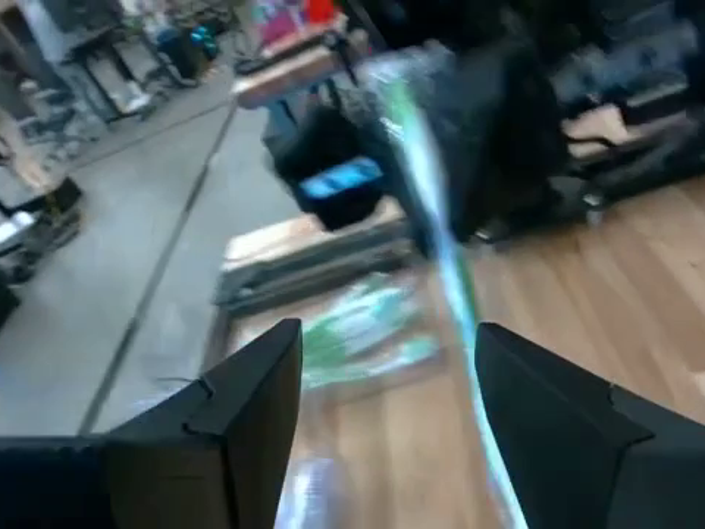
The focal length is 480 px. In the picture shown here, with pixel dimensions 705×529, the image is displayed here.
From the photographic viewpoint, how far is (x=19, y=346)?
2.64 metres

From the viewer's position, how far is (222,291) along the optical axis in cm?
59.3

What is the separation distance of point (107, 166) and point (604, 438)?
16.881ft

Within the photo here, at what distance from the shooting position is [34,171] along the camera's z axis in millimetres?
4113

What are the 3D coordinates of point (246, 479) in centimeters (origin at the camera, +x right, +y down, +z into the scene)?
(-1.5, 3.0, 6.6)

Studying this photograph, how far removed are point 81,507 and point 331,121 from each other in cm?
21.3

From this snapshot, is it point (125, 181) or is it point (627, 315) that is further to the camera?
point (125, 181)

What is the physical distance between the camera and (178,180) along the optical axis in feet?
11.78

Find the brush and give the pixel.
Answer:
[441,252]

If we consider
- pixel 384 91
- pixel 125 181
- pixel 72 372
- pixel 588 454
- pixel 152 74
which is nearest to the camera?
pixel 588 454

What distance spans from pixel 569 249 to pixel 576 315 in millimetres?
85

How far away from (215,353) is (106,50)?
5692 millimetres

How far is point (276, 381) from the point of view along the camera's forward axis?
0.08 meters

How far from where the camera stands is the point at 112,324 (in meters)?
2.42

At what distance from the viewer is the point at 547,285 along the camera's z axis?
44.1 centimetres

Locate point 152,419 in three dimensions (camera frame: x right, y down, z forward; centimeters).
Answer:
(-2.7, 2.1, 6.4)

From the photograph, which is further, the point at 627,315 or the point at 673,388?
the point at 627,315

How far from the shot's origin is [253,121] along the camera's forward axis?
394.8 cm
